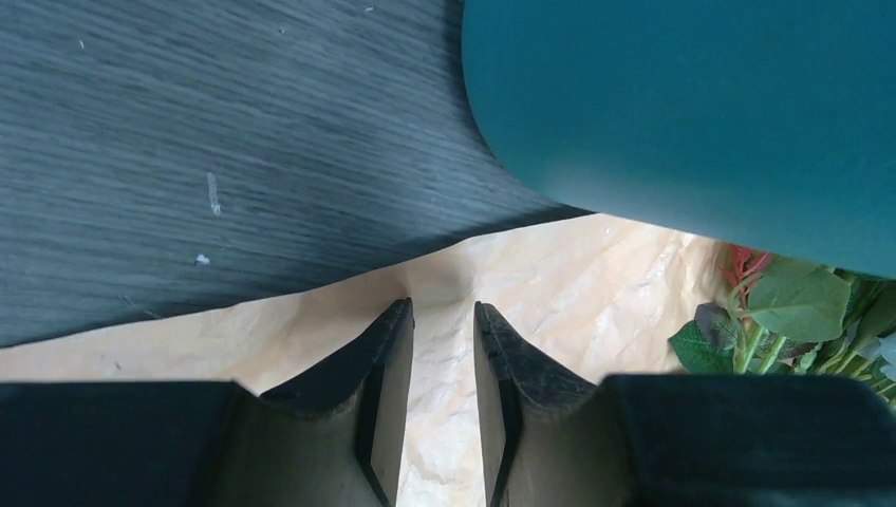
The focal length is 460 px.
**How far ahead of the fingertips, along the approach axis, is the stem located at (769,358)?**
0.5 inches

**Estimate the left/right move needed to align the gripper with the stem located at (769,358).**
right by 5.8 inches

